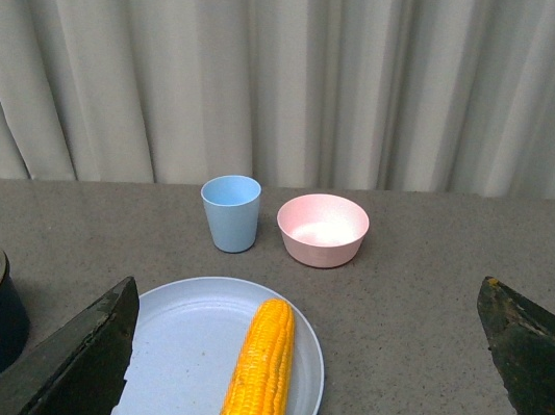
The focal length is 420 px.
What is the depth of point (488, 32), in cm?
59.9
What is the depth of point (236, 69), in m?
0.620
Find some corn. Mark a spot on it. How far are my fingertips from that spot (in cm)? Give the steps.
Where the fingertips would meet: pixel (298, 287), depth ≈ 10.0 cm
Corn: pixel (260, 368), depth ≈ 34.2 cm
Forward = object depth - fingertip depth = 34.2 - 10.0 = 24.2 cm
Right of the fingertips ≈ -1.2 cm
Down from the fingertips ≈ 12.2 cm
Distance = √(forward² + right² + down²) = √(24.2² + (-1.2)² + 12.2²) = 27.1 cm
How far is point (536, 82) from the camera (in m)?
0.593
